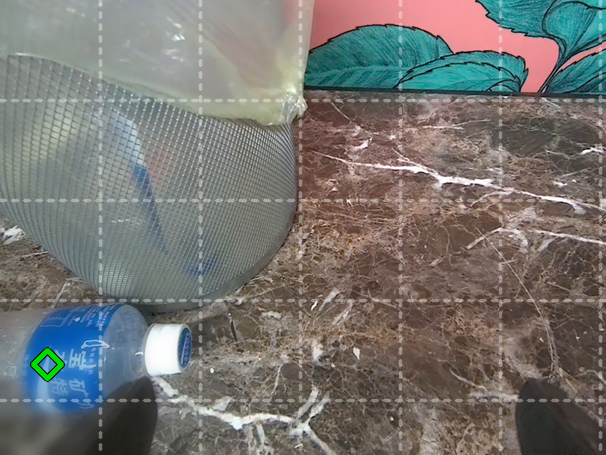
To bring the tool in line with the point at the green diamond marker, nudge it left.
